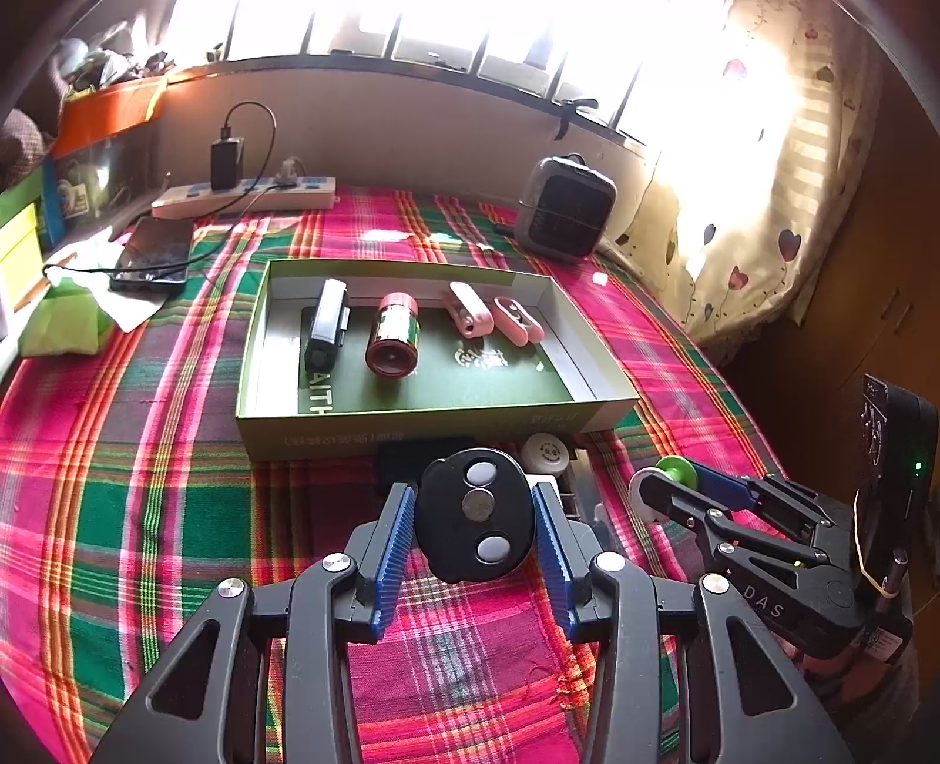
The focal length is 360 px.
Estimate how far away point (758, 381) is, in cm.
78.6
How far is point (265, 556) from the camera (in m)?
0.132
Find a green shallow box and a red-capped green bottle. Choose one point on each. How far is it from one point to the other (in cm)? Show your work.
Green shallow box: pixel (410, 422), depth: about 17.0 cm
Red-capped green bottle: pixel (393, 339), depth: about 20.0 cm
Gap across the image: about 4.7 cm
Depth gap = 20.0 - 17.0 = 3.0 cm
Distance = sqrt(gap across the image^2 + depth gap^2) = sqrt(4.7^2 + 3.0^2) = 5.6 cm
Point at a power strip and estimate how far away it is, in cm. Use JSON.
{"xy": [247, 196], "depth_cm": 32.8}
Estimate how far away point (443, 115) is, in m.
0.445
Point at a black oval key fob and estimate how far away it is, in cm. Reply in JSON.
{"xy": [474, 530], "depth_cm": 11.0}
